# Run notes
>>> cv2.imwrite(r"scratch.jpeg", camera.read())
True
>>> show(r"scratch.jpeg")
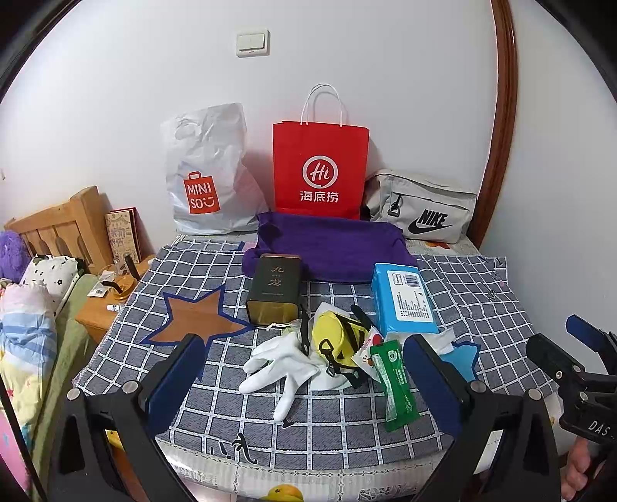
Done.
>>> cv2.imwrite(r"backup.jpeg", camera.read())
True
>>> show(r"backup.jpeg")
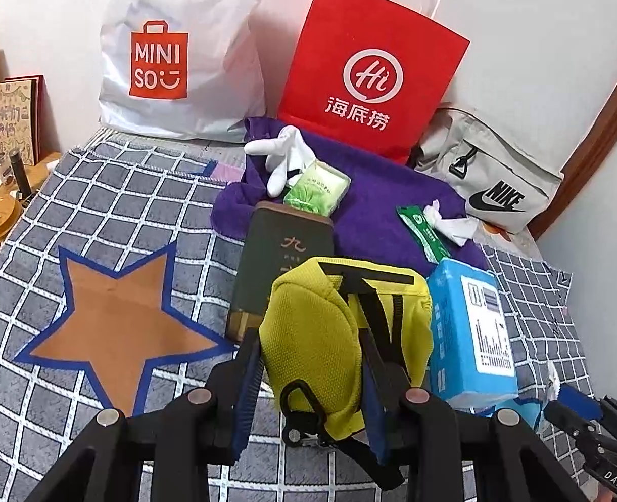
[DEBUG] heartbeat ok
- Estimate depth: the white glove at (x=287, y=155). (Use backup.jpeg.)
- Along the camera's viewing axis, the white glove at (x=287, y=155) is 397 millimeters out.
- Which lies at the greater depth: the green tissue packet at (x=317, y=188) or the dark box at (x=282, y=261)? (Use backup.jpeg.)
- Of the green tissue packet at (x=317, y=188) and the dark box at (x=282, y=261), the more remote from the camera is the green tissue packet.
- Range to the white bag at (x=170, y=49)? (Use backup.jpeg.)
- Looking through the camera, the white bag at (x=170, y=49) is about 276 millimeters away.
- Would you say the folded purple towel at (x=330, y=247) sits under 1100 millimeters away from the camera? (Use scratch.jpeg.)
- Yes.
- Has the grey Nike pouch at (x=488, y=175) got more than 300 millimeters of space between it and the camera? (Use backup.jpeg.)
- Yes.
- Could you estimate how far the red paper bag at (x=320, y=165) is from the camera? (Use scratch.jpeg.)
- The distance from the camera to the red paper bag at (x=320, y=165) is 534 millimeters.
